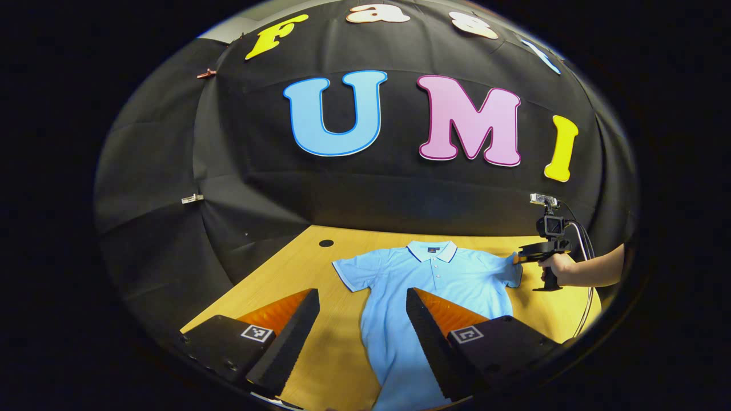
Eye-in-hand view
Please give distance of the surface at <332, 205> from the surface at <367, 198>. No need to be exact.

roughly 14 cm

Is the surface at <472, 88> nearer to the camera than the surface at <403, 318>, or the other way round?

The surface at <403, 318> is in front.

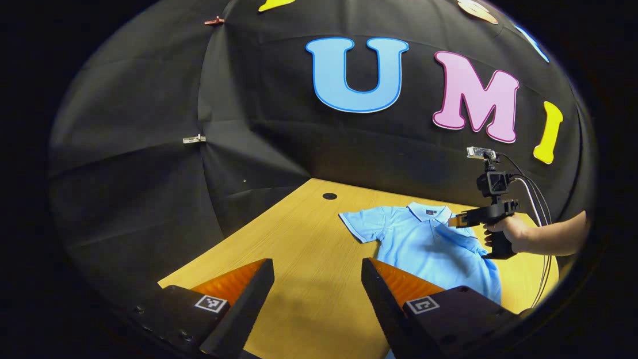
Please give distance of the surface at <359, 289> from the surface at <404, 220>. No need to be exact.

roughly 32 cm

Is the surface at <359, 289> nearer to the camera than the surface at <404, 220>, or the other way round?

The surface at <359, 289> is in front.

